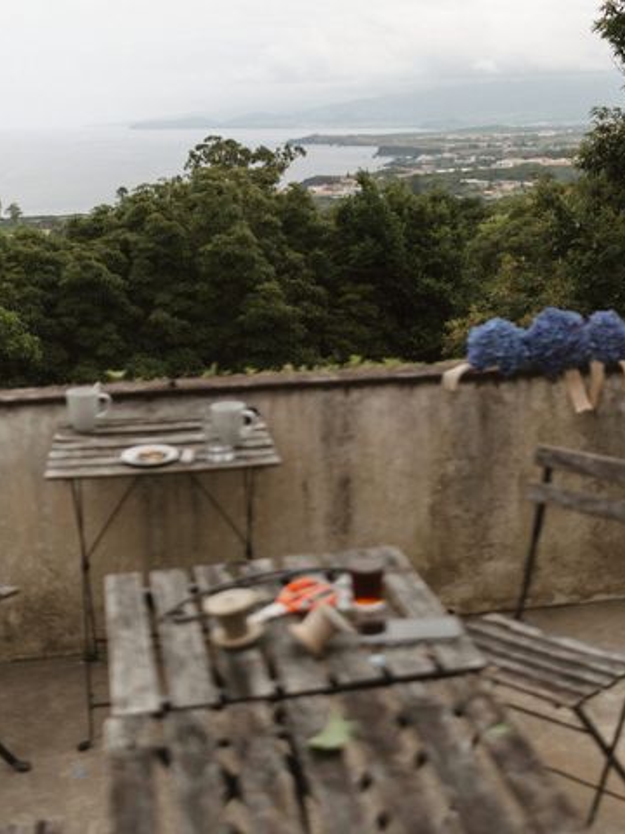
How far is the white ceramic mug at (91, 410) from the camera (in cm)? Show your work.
Opposite edges: (88, 385), (88, 431)
Real size across the view ≈ 16.3 cm
Size in pixels = 431 - 385 = 46 px
Focal length ≈ 1020 px
Distance = focal length × real size / size in pixels = 1020 × 16.3 / 46 = 361.4 cm
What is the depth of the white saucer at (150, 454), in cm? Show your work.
Opposite edges: (120, 456), (180, 456)
Real size across the view ≈ 19.8 cm
Size in pixels = 180 - 120 = 60 px
Distance = focal length × real size / size in pixels = 1020 × 19.8 / 60 = 336.6 cm
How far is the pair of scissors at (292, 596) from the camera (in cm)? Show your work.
Opposite edges: (248, 617), (336, 598)
Real size across the view ≈ 21.8 cm
Size in pixels = √((336 - 248)² + (617 - 598)²) = 90 px
Distance = focal length × real size / size in pixels = 1020 × 21.8 / 90 = 247.1 cm
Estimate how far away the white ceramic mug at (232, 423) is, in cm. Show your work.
Opposite edges: (205, 422), (260, 422)
Real size across the view ≈ 18.6 cm
Size in pixels = 260 - 205 = 55 px
Distance = focal length × real size / size in pixels = 1020 × 18.6 / 55 = 344.9 cm
